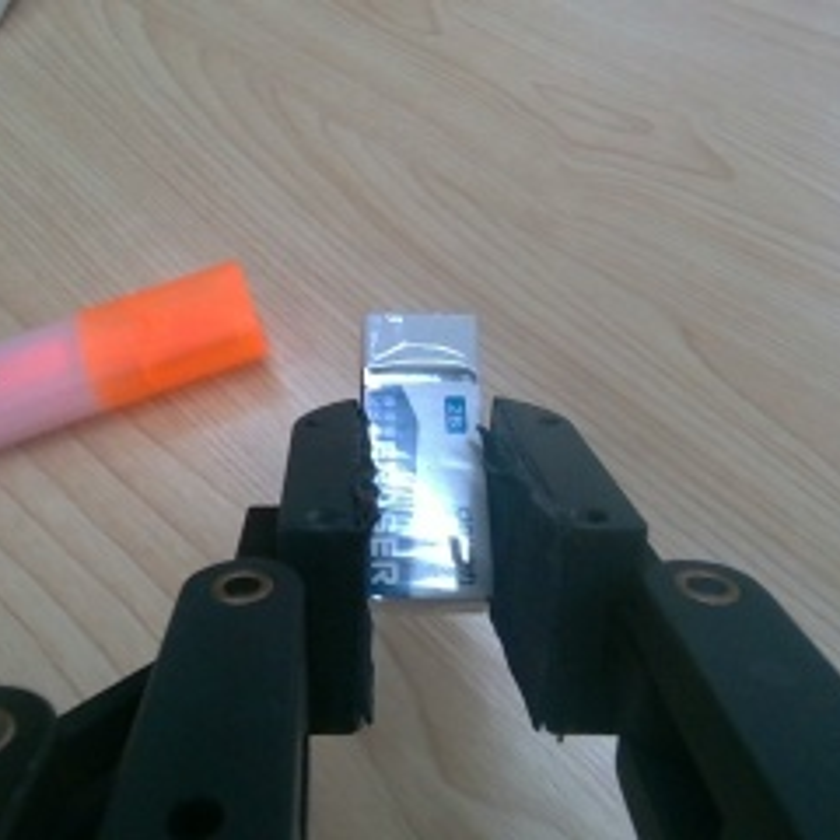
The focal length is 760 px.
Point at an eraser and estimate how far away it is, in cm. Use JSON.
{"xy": [421, 358], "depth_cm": 9.7}
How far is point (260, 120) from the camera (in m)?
0.223
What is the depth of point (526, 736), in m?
0.139
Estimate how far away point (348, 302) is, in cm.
18.9
